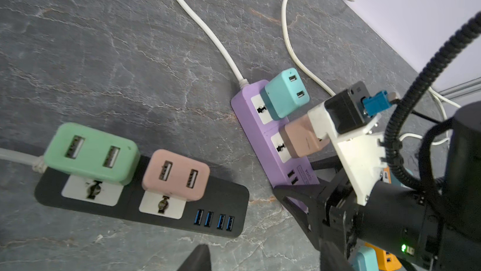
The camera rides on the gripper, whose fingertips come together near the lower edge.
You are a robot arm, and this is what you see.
[INFO] the beige plug at [302, 140] forward distance from tips along the approach axis (cm): 13.7
[INFO] the teal plug at [286, 92] forward distance from tips along the approach axis (cm): 14.7
[INFO] the pink plug at [176, 174] forward distance from tips along the approach axis (cm): 5.2
[INFO] the black power strip forward distance from tips along the approach axis (cm): 9.4
[INFO] the green plug at [91, 152] forward distance from tips along the approach axis (cm): 4.1
[INFO] the black power strip left/right of gripper: left
